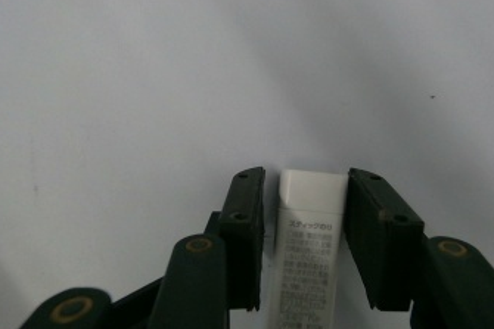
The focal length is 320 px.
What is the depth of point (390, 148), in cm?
11.6
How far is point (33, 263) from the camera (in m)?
0.11
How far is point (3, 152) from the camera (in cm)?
11.4
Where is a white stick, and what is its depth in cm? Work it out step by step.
Position in the image: (307, 242)
Opposite edges: (275, 257), (336, 262)
Apparent span = √((336 − 275)² + (262 − 257)²) = 61 px
True span ≈ 1.8 cm
Distance = focal length × true span ÷ apparent span = 320 × 1.8 ÷ 61 = 9.4 cm
